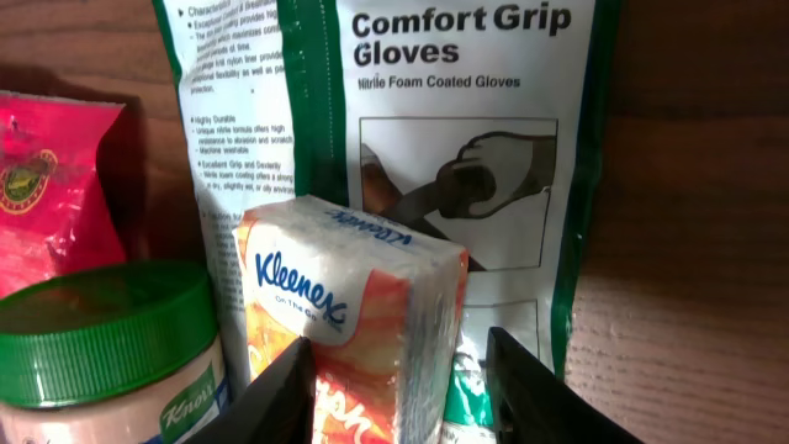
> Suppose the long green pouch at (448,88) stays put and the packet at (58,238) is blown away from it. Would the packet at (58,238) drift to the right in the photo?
No
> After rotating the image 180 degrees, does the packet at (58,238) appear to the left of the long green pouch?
No
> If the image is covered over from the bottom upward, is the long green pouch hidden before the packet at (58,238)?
No
